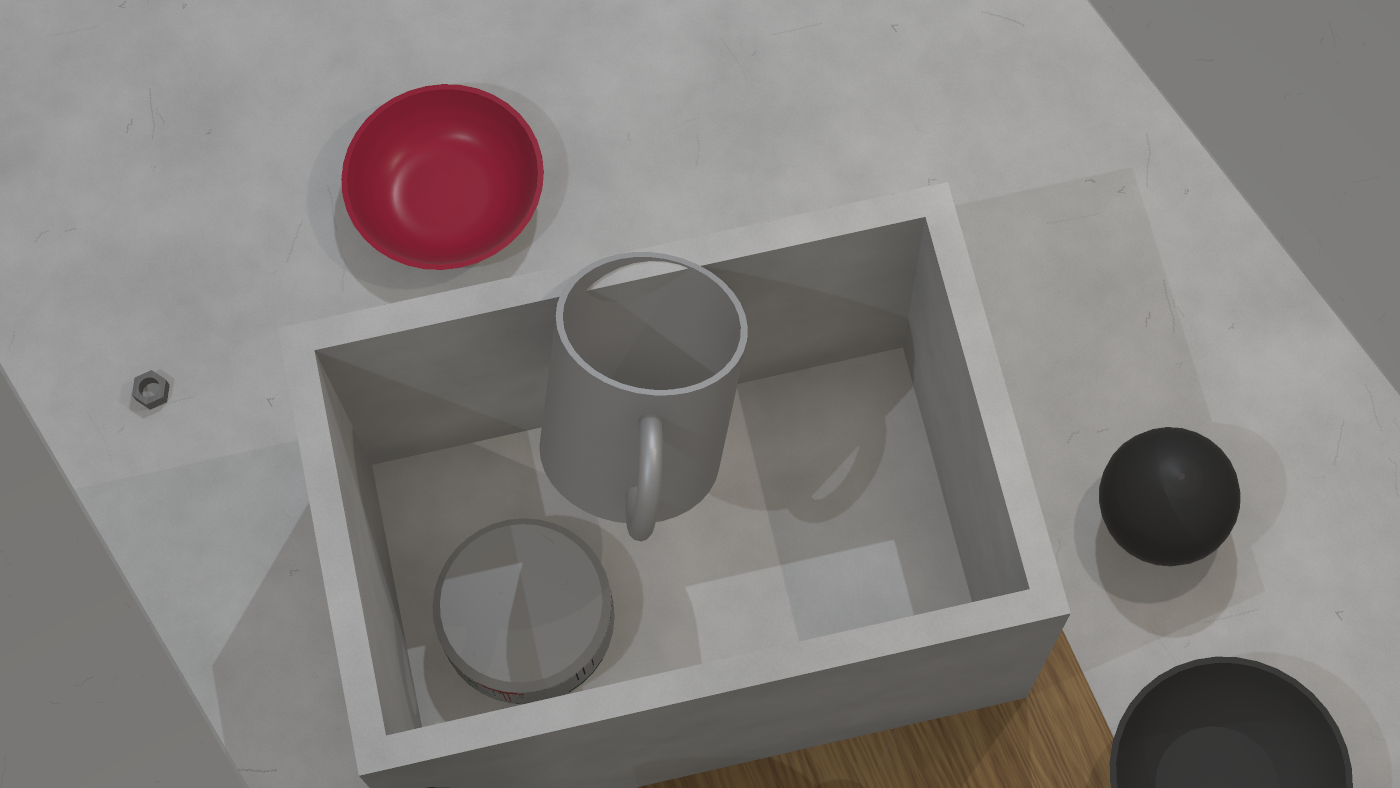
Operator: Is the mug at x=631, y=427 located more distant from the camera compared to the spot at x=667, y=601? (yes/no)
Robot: No
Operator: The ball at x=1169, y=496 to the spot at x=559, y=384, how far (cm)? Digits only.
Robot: 29.9
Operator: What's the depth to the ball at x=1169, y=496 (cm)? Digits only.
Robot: 112.3
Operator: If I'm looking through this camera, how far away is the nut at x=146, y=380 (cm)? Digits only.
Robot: 121.5
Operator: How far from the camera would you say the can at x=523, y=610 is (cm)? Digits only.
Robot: 113.8
